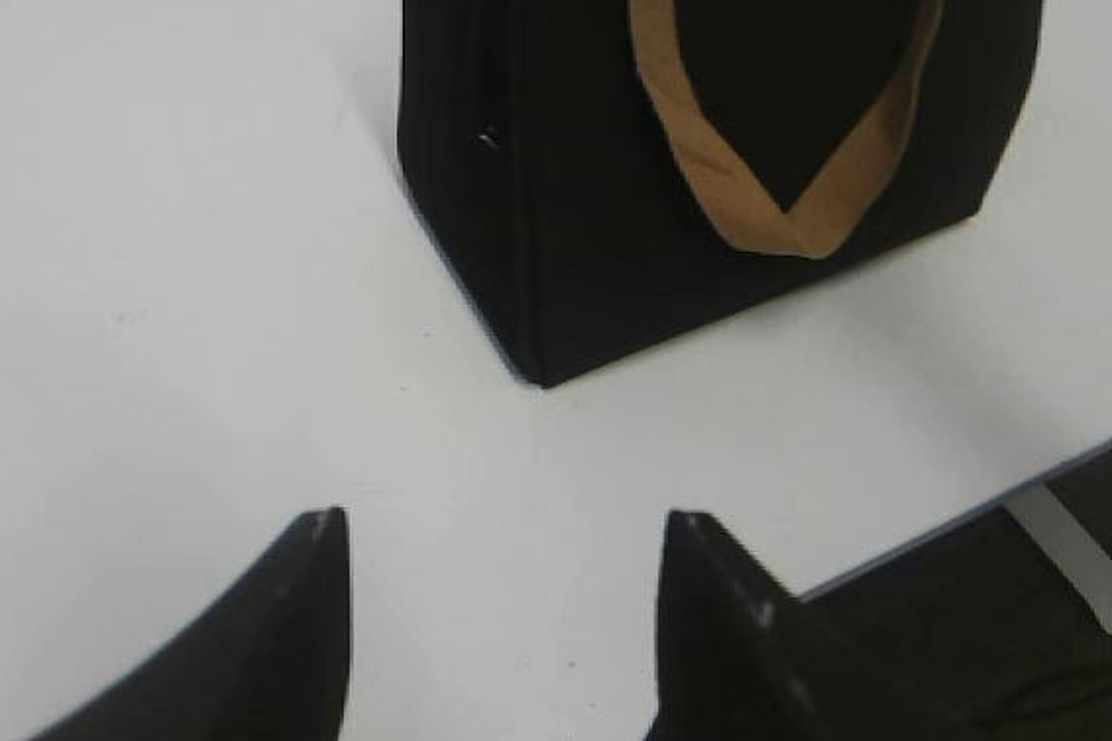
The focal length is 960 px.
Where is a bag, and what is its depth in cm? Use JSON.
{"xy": [686, 99], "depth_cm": 35.4}
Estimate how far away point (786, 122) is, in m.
0.377
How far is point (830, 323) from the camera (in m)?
0.462
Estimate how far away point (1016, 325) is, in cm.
46.0
